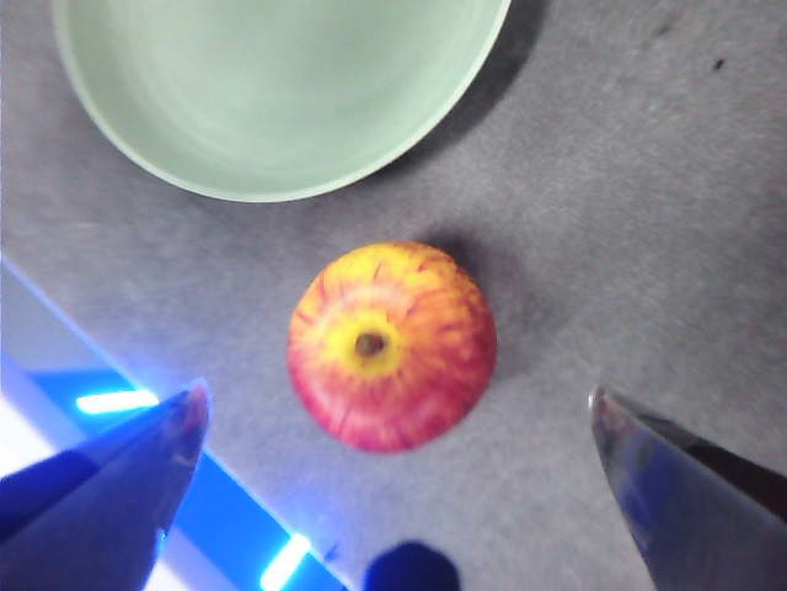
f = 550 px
Left or right of the gripper: the plate at x=250, y=99? Answer in a sentence. Answer: Pretty sure it's left.
If we only count the gripper's forward direction, how far is the apple at x=391, y=344 from the fingertips? Tell me briefly. Answer: 3.9cm more.
How far must the arm move sideways so the gripper is aligned with the apple at x=391, y=344? Tell me briefly. Answer: Just about 0.3cm to the left.
Determine the axial distance between the fingertips and the plate at x=250, y=99. Tell me briefly. Answer: Around 14.9cm to go.
